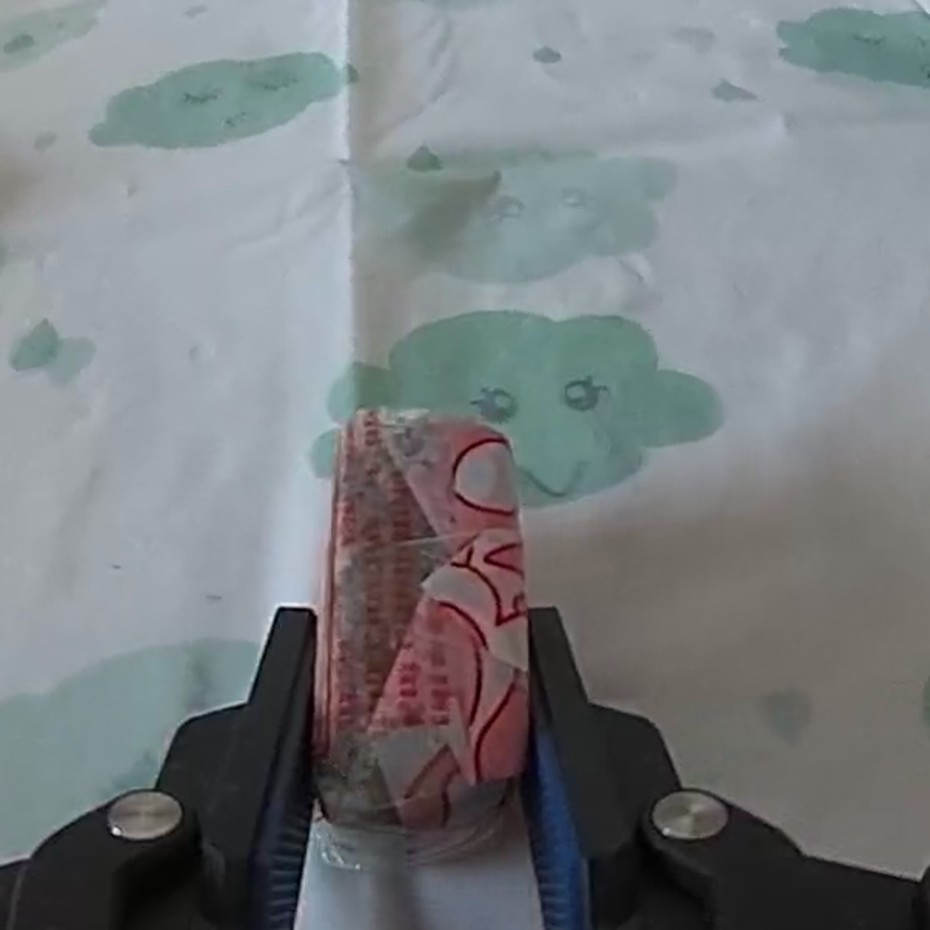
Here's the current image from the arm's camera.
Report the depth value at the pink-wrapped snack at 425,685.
It's 9.6 centimetres away.

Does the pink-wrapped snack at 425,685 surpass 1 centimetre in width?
Yes.

